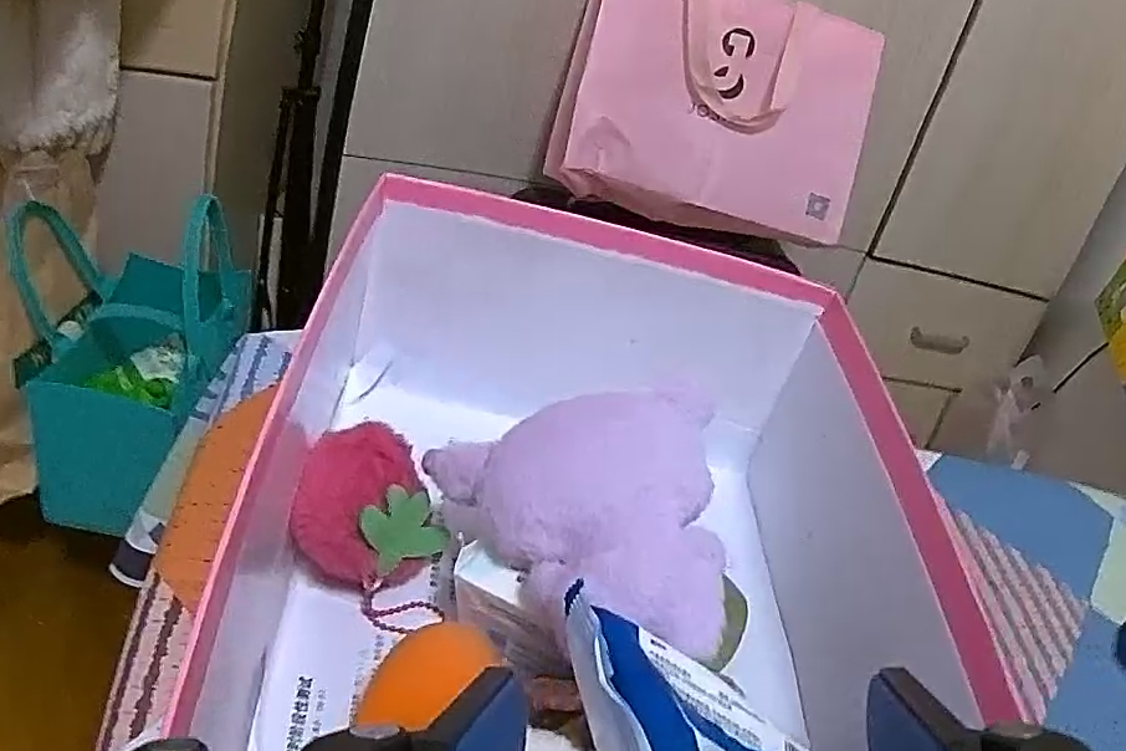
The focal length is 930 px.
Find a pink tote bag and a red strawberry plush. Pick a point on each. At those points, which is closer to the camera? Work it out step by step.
Pink tote bag: at (715, 77), depth ≈ 91.1 cm
Red strawberry plush: at (354, 500), depth ≈ 29.4 cm
Depths: 29.4 < 91.1
Closer to the camera: red strawberry plush
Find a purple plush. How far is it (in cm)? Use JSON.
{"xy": [603, 500], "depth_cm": 28.8}
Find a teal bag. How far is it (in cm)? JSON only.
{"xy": [106, 400], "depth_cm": 75.8}
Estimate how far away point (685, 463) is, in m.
0.305
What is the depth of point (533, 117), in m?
1.004
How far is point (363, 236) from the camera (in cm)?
32.9
